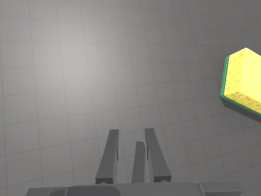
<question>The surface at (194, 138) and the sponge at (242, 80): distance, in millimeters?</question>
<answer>90</answer>
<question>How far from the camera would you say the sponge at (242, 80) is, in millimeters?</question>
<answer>185</answer>
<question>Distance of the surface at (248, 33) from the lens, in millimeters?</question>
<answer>255</answer>
